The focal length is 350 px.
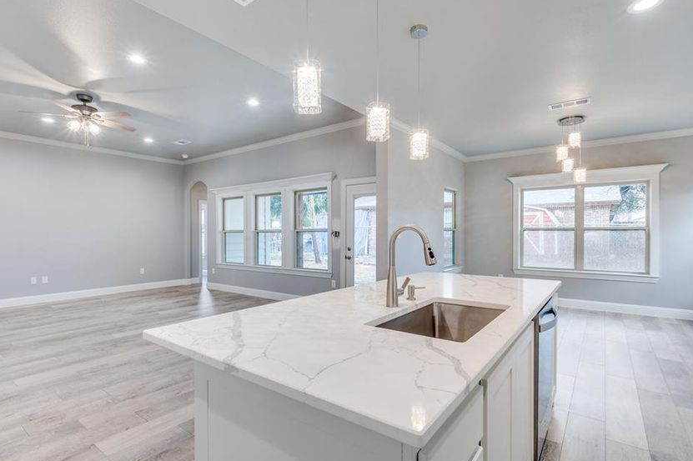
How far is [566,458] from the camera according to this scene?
205 centimetres

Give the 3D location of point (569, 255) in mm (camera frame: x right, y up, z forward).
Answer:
(3798, -430, 6033)

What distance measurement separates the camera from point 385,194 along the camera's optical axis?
4.30m

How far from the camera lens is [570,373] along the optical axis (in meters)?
3.21

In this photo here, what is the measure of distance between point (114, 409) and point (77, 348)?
1733 millimetres

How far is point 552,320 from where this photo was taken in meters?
2.11

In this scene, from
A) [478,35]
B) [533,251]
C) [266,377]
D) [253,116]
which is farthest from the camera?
[533,251]

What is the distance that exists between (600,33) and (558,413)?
280 cm

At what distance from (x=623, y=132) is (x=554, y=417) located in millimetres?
4676

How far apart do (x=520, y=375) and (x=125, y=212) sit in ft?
25.2

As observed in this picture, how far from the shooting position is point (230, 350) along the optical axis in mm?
1074

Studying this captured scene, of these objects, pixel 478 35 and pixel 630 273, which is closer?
pixel 478 35

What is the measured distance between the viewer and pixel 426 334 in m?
1.93

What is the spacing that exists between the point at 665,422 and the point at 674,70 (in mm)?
2995

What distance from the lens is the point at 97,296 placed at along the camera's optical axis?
6460 mm

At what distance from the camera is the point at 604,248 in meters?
5.73

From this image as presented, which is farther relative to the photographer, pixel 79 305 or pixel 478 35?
pixel 79 305

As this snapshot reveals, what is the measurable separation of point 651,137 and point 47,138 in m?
9.79

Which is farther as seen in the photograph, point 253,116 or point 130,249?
point 130,249

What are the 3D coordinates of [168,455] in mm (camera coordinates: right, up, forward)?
(-1011, -1273, 1912)

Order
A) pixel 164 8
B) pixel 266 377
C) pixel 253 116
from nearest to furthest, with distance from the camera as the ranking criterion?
1. pixel 266 377
2. pixel 164 8
3. pixel 253 116

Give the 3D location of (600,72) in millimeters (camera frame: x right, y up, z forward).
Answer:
(2327, 1445, 3279)

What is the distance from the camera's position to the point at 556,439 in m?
2.22
